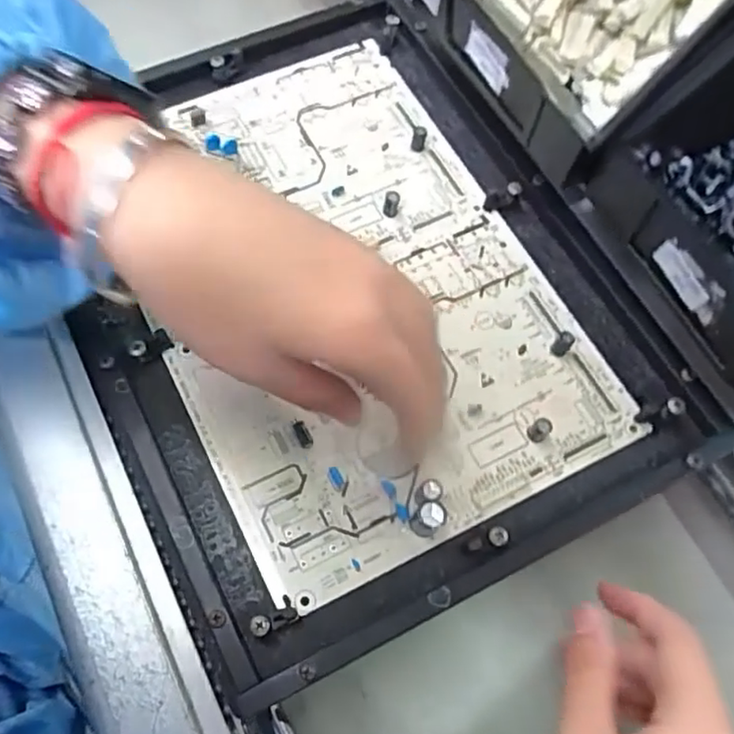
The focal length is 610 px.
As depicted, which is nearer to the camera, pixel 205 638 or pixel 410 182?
pixel 205 638

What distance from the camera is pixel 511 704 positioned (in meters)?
0.341

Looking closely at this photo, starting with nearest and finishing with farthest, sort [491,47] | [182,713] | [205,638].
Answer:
[182,713] < [205,638] < [491,47]

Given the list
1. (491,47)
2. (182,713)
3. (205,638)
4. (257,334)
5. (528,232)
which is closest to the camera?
(257,334)

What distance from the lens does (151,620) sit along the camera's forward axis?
9.42 inches

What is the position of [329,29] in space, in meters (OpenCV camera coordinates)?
(-0.025, -0.211, 0.398)

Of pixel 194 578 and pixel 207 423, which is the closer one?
pixel 194 578

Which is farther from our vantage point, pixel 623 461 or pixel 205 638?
pixel 623 461

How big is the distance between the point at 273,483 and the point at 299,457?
18 millimetres

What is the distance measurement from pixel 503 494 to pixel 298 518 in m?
0.095

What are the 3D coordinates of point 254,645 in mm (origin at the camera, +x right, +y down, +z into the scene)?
(-47, 117, 248)

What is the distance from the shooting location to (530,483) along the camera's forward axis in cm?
29.2

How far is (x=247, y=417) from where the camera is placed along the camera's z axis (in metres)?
0.290

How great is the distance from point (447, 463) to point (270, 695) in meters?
0.126

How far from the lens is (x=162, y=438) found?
280 millimetres

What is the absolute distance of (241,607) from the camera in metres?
0.256

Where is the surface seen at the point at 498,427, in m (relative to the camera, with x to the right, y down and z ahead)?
(0.063, 0.030, 0.303)

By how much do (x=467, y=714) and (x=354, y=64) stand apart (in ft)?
1.283

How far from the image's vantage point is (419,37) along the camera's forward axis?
398 millimetres

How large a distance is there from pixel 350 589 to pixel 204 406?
0.109 meters

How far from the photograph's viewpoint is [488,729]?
336mm

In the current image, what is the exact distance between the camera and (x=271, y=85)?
14.81 inches

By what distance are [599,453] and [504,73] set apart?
0.630 ft
